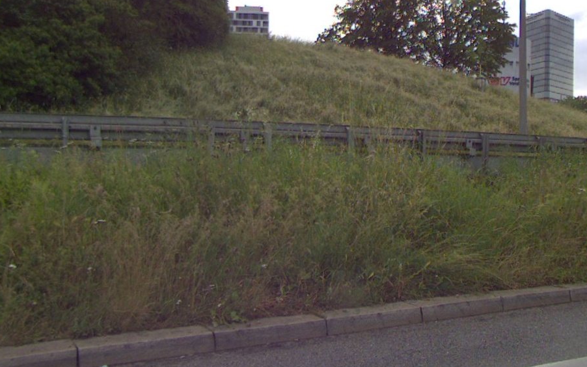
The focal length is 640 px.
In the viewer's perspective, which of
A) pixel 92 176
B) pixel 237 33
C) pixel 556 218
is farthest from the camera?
pixel 237 33

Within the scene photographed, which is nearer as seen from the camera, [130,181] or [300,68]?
[130,181]

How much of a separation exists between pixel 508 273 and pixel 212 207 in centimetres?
328

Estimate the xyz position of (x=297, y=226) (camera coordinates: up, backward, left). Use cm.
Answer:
(-40, -625, -4)

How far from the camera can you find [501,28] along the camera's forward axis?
48484 millimetres

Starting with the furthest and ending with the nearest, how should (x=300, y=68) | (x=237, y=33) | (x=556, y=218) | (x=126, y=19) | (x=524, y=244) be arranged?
(x=237, y=33) → (x=300, y=68) → (x=126, y=19) → (x=556, y=218) → (x=524, y=244)

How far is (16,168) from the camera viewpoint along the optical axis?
6270 mm

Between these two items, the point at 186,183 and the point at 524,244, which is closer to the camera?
the point at 186,183

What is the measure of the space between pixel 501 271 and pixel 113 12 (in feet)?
72.6

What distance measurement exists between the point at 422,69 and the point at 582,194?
109 feet

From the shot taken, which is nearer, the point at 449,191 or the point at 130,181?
the point at 130,181

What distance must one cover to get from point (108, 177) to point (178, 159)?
0.80m

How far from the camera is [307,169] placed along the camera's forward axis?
775 cm

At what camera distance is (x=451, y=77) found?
1637 inches

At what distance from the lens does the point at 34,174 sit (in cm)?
605

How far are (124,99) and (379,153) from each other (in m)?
17.6

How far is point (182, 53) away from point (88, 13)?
6888 millimetres

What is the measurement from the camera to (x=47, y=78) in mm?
22277

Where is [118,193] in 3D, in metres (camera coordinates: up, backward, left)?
(-0.09, -6.31, 1.71)

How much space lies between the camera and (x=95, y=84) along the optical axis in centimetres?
2409

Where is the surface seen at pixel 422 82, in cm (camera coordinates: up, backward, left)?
(572, -3734, -758)

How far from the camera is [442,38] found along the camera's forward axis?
49.3 meters

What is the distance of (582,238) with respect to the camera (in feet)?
26.1
